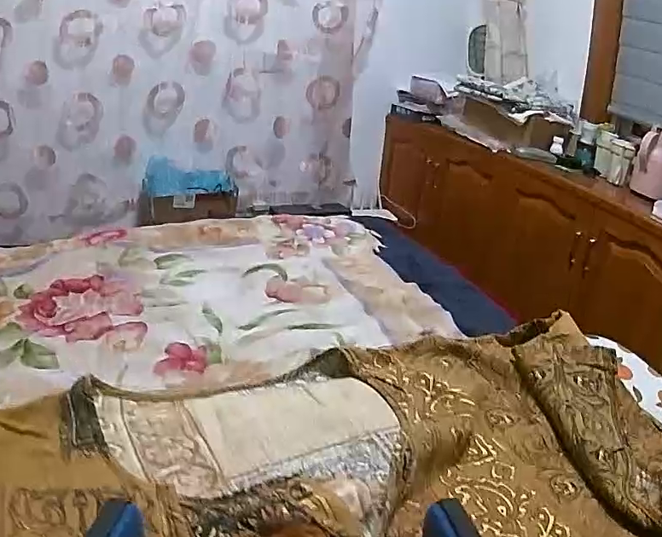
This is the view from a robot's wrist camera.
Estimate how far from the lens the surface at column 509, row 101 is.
1.67 meters
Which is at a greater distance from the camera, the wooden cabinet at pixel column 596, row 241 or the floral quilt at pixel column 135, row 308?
the wooden cabinet
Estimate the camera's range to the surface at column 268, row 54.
1.93 meters
